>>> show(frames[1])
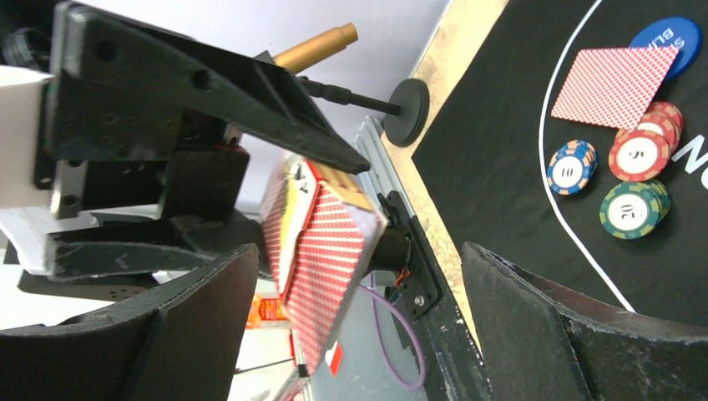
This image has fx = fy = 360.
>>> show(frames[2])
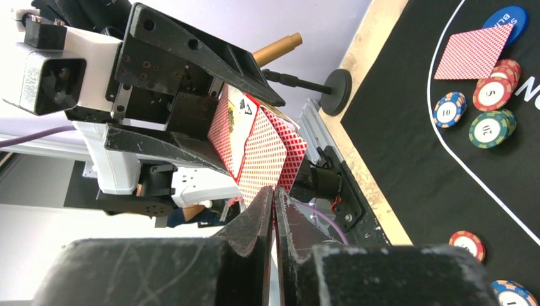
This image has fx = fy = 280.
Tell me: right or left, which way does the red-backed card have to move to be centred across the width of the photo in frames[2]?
left

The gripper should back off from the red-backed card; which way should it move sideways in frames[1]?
left

